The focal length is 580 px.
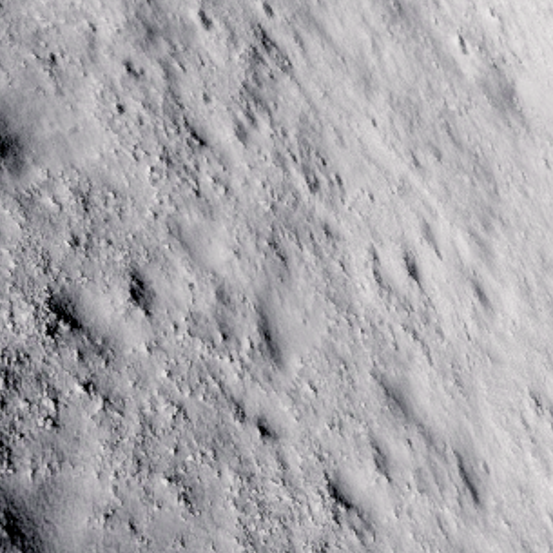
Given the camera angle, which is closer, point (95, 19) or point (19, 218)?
point (19, 218)

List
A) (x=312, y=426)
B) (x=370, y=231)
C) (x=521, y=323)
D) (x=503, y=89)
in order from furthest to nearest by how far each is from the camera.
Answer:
1. (x=503, y=89)
2. (x=521, y=323)
3. (x=370, y=231)
4. (x=312, y=426)

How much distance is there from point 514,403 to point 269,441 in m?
5.89

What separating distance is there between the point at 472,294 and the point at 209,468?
7426 mm

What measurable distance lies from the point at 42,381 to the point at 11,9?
17.7ft

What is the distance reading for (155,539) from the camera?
5.72 metres

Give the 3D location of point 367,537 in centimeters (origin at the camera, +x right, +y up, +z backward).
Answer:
(118, -338, -739)

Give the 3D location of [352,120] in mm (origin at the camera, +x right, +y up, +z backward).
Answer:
(1653, 3341, -12576)

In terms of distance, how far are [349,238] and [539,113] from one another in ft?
36.5

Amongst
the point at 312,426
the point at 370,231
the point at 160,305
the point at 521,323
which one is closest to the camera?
the point at 160,305

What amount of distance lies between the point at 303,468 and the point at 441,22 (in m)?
15.2

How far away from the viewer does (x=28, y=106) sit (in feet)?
24.4

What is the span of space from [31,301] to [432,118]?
11453mm

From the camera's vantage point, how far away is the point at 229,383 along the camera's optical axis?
7.28 meters

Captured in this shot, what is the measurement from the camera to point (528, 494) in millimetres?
9824

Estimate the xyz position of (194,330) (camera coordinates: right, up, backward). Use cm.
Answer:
(-103, -70, -737)

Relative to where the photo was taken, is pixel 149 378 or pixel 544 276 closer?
pixel 149 378

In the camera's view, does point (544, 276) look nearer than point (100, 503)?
No

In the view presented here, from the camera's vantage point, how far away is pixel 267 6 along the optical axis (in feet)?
42.2

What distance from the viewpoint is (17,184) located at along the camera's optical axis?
676cm

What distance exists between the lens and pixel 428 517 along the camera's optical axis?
324 inches

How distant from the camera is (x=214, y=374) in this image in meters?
7.22

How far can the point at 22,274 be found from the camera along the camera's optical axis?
20.5 ft
